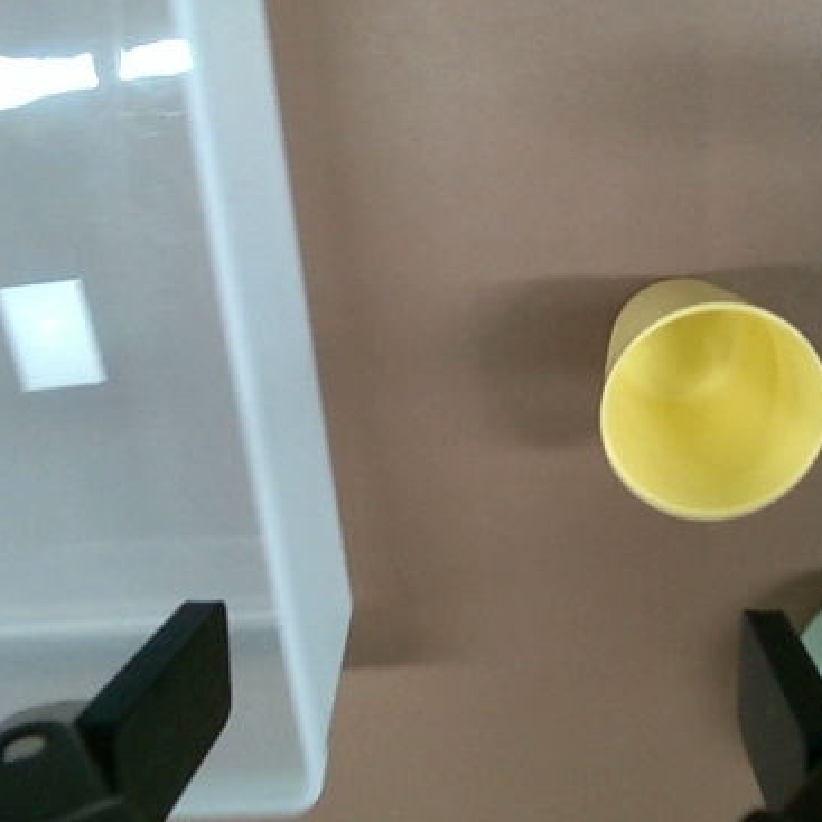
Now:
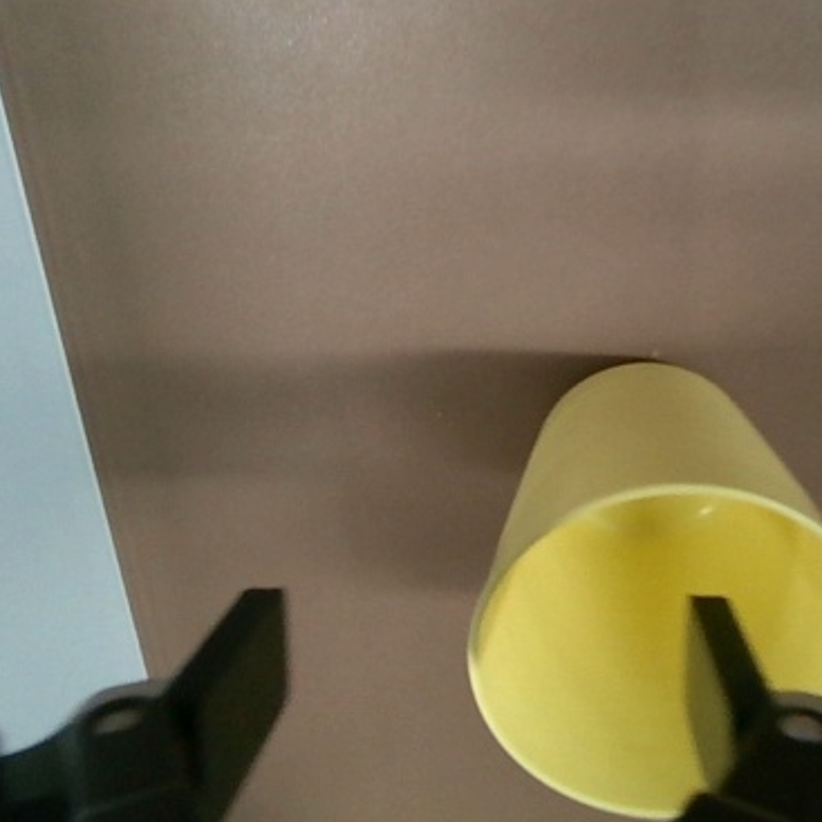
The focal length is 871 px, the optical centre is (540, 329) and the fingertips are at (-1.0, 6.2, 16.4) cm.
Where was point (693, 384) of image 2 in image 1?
[710, 287]
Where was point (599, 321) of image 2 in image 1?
[647, 254]
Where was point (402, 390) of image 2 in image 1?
[522, 306]
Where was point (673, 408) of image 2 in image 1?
[701, 290]
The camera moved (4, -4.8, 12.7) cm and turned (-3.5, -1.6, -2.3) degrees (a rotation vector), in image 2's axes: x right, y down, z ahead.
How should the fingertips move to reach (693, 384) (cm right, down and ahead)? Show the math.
Same point in image 1: (710, 287)
Lens distortion: small
Corrected for the turn = (710, 287) rotated by (3.5, 1.6, 2.3) degrees = (739, 240)
Parallax in y = 240 - 384 = -144 px
Pixels from centre = 240 - 329 = -89 px
Depth = (focal length * move down - pixels from centre * move ahead) / parallax = (871 * (-4.8) - (-89) * 12.7) / (-144) = (-4180.8 - (-1130.3)) / (-144) = -3050.5 / (-144) = 21.2 cm
Right of the camera = (x - centre x) * depth / focal length = (693 - 540) * 21.2 / 871 = 3.7 cm
Down from the camera = (y - centre y) * depth / focal length = (384 - 329) * 21.2 / 871 = 1.3 cm
Offset = (right, down, depth) - fingertips = (3.7, 1.3, 21.2) - (-1.0, 6.2, 16.4) = (4.7, -4.9, 4.8) cm
Between the fingers? no
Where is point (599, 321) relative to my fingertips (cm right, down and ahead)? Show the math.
Same point in image 1: (647, 254)
Lens distortion: small
Corrected for the turn = (647, 254) rotated by (3.5, 1.6, 2.3) degrees = (677, 205)
Parallax in y = 205 - 321 = -116 px
Pixels from centre = 205 - 329 = -124 px
Depth = (focal length * move down - pixels from centre * move ahead) / parallax = (871 * (-4.8) - (-124) * 12.7) / (-116) = (-4180.8 - (-1574.8)) / (-116) = -2606 / (-116) = 22.5 cm
Right of the camera = (x - centre x) * depth / focal length = (599 - 540) * 22.5 / 871 = 1.5 cm
Down from the camera = (y - centre y) * depth / focal length = (321 - 329) * 22.5 / 871 = -0.2 cm
Offset = (right, down, depth) - fingertips = (1.5, -0.2, 22.5) - (-1.0, 6.2, 16.4) = (2.5, -6.4, 6.1) cm
Between the fingers? no
